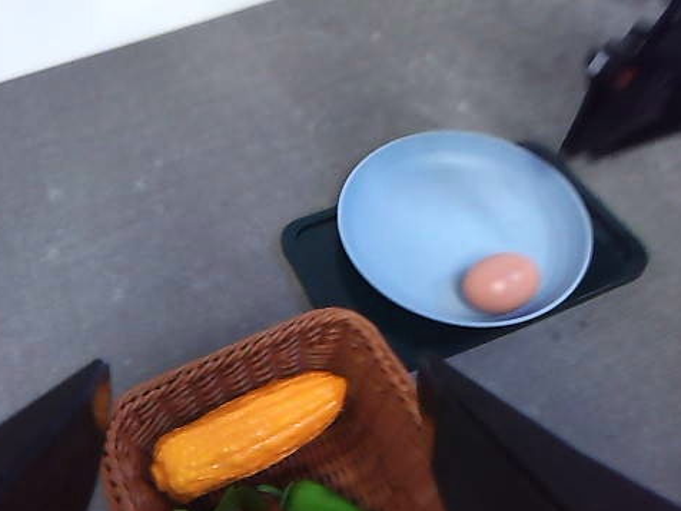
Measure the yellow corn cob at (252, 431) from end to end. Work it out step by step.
True size ≈ 13.7 cm
Opposite edges: (154, 481), (345, 385)
Apparent size = √((345 - 154)² + (481 - 385)²) = 214 px
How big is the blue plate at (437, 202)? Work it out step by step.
True size ≈ 20.4 cm
Opposite edges: (344, 188), (586, 268)
Apparent size = √((586 - 344)² + (268 - 188)²) = 255 px
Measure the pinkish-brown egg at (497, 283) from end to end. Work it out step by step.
True size ≈ 5.8 cm
Opposite edges: (466, 300), (535, 265)
Apparent size = √((535 - 466)² + (300 - 265)²) = 77 px
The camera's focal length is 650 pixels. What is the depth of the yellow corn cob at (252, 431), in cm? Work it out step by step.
Depth = focal length × true size / apparent size = 650 × 13.7 / 214 = 41.6 cm
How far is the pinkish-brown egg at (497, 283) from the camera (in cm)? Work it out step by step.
Depth = focal length × true size / apparent size = 650 × 5.8 / 77 = 49.0 cm
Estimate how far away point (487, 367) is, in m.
0.492
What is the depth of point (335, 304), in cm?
53.1
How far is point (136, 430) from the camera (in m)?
0.425
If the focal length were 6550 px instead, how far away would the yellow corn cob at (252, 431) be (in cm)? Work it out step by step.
Depth = focal length × true size / apparent size = 6550 × 13.7 / 214 = 419.3 cm
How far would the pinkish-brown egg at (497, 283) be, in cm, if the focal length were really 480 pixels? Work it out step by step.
Depth = focal length × true size / apparent size = 480 × 5.8 / 77 = 36.2 cm
